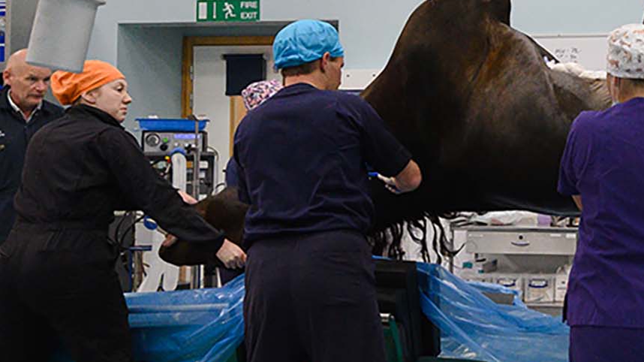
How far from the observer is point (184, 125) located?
25.1 feet

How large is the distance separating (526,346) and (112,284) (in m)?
1.25

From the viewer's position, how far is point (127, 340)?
167 inches

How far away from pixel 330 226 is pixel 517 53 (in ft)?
2.87

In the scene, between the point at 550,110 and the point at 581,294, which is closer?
the point at 581,294

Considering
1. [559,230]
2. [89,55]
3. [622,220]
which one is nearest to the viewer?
[622,220]

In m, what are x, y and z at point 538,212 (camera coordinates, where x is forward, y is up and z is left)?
(4.20, -0.09, -0.64)

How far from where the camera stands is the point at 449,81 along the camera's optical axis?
4069 millimetres

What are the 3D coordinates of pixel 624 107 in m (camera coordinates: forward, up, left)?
(3.38, 0.18, -0.73)

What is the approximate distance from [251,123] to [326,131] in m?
0.24

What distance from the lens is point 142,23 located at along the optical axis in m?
9.13

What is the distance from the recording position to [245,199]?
3.85m

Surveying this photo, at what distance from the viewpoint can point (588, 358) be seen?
3339 mm

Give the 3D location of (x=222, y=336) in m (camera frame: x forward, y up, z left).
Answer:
(4.25, -0.47, 0.30)

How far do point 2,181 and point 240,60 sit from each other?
13.5 feet

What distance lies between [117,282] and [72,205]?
31cm

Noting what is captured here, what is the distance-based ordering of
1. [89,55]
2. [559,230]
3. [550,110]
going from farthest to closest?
1. [89,55]
2. [559,230]
3. [550,110]

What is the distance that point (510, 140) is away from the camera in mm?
4013

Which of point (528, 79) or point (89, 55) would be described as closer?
point (528, 79)

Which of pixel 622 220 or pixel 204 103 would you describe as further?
pixel 204 103

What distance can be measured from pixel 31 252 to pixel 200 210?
60 centimetres

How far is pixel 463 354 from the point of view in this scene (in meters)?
4.40

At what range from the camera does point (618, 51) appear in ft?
11.1
